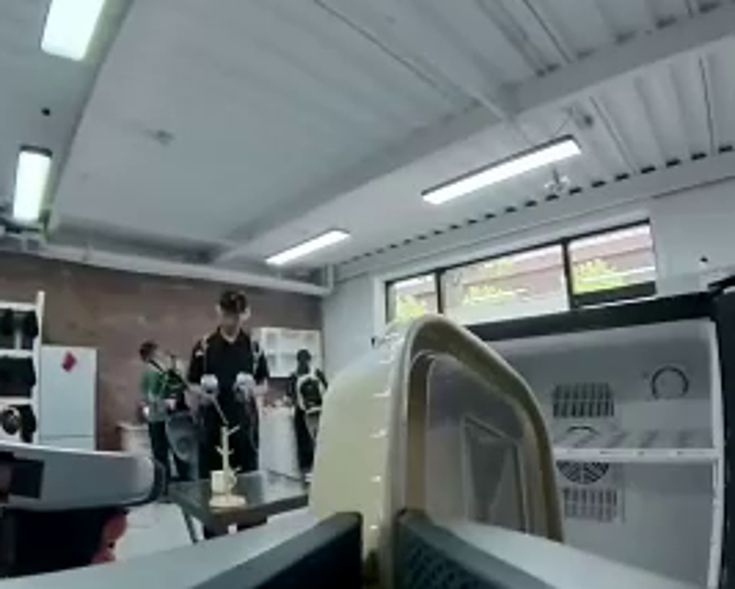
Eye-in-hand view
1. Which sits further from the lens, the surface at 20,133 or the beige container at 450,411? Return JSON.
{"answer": "surface at 20,133"}
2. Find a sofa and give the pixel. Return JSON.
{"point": null}
